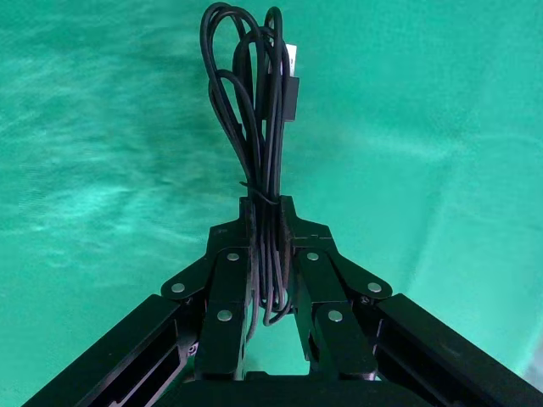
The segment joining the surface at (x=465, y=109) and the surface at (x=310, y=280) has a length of 17 centimetres.
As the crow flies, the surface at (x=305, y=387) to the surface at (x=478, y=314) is 27 centimetres.
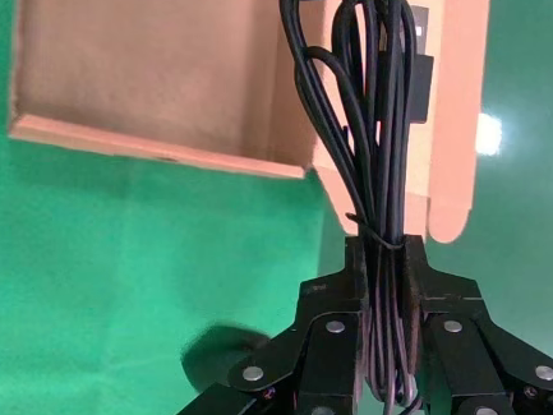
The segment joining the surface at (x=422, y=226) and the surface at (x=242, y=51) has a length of 21 centimetres.
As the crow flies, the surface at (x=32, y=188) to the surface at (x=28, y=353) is 10 centimetres.
